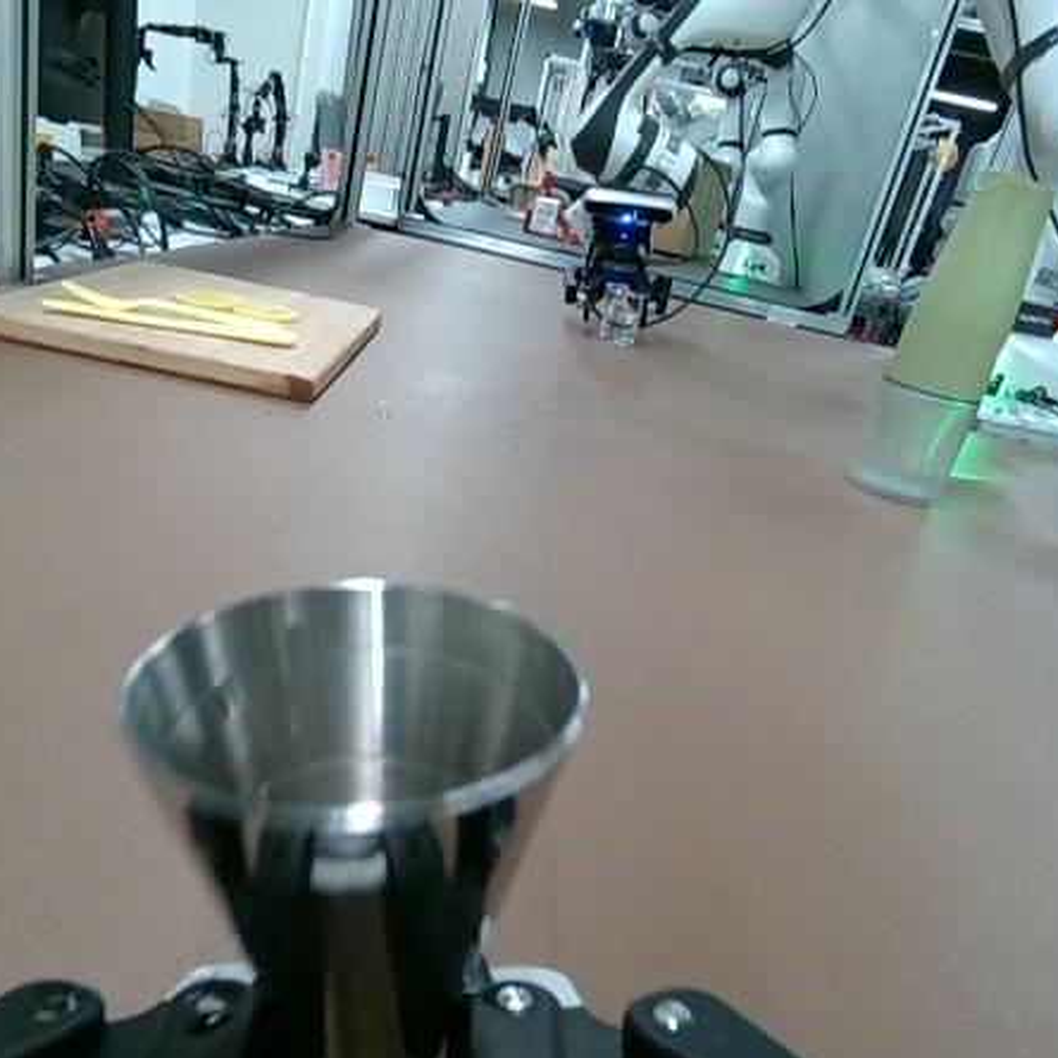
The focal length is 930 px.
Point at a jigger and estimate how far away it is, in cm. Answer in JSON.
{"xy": [351, 739], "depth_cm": 12.8}
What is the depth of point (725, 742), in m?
0.331
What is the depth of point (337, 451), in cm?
53.4
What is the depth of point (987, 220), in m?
0.630
